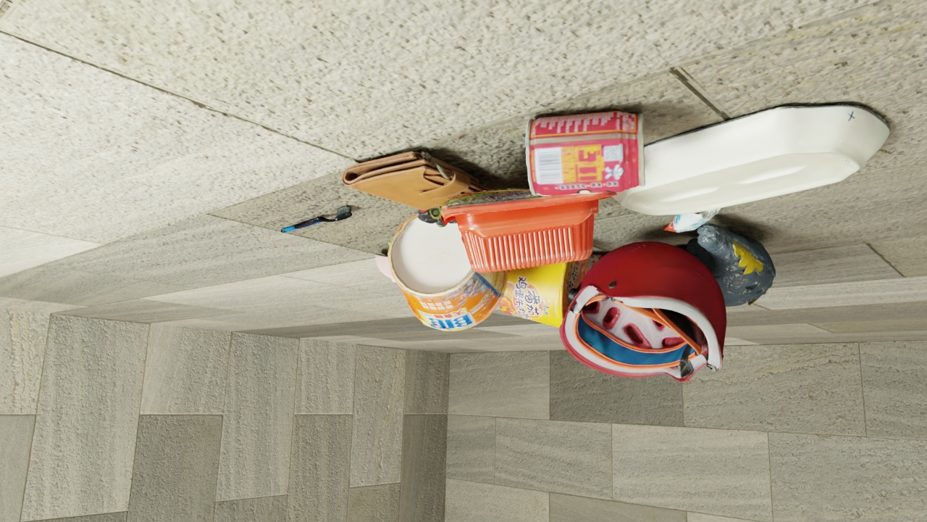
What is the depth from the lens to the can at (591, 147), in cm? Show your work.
Edges: (525, 153), (643, 153)
True span parallel to the image plane ~ 9.9 cm
Apparent span = 643 - 525 = 118 px
Focal length ~ 660 px
Depth = focal length * true span / apparent span = 660 * 9.9 / 118 = 55.4 cm
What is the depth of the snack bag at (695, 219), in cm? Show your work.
Edges: (663, 229), (719, 208)
True span parallel to the image plane ~ 7.2 cm
Apparent span = sqrt((719 - 663)**2 + (229 - 208)**2) = 60 px
Depth = focal length * true span / apparent span = 660 * 7.2 / 60 = 79.2 cm
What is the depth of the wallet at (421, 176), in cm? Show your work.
Edges: (342, 178), (482, 188)
True span parallel to the image plane ~ 14.9 cm
Apparent span = sqrt((482 - 342)**2 + (188 - 178)**2) = 140 px
Depth = focal length * true span / apparent span = 660 * 14.9 / 140 = 70.2 cm
